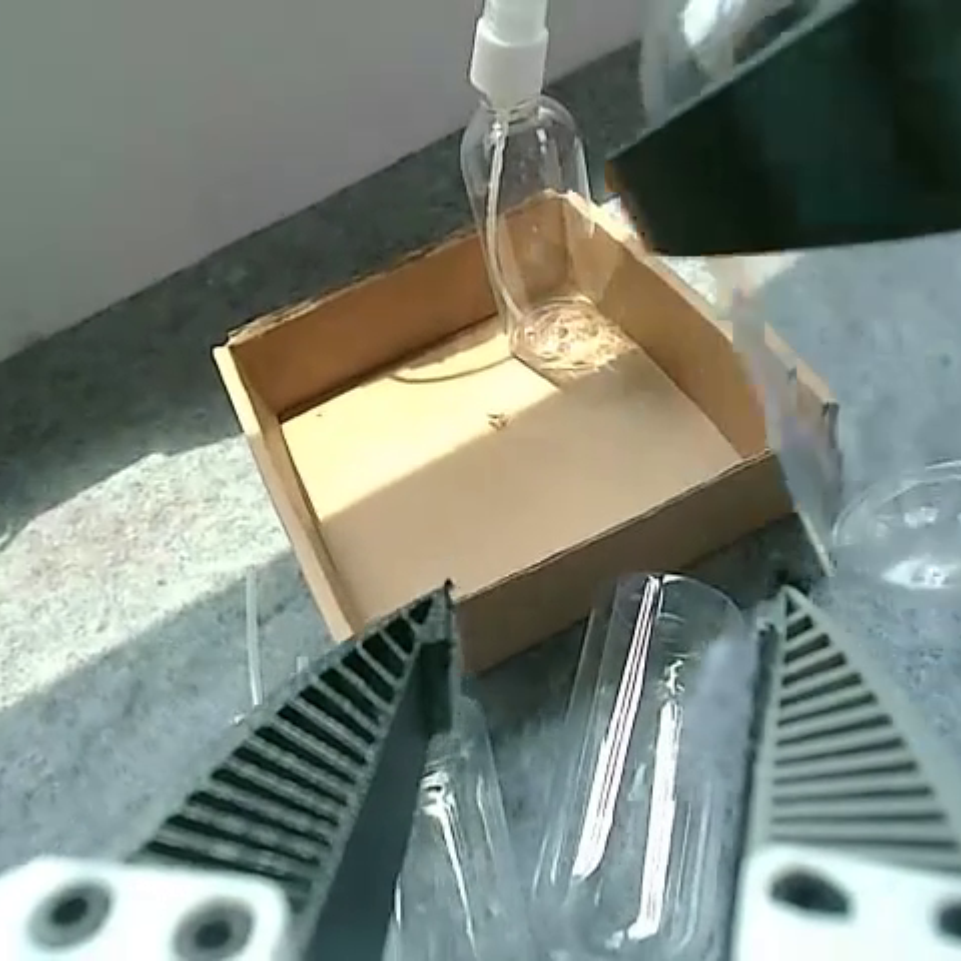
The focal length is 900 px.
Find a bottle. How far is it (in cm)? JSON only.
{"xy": [523, 161], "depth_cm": 29.5}
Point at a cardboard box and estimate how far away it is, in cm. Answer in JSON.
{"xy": [421, 459], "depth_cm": 33.1}
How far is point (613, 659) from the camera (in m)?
0.265
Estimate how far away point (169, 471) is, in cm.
35.6
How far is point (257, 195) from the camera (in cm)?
44.6
